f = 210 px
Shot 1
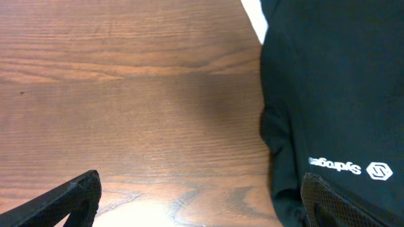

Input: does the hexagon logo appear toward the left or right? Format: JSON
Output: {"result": "right"}
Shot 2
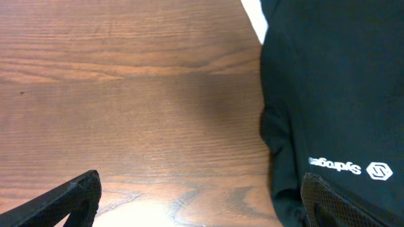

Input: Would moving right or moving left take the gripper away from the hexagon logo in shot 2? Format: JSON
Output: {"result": "left"}
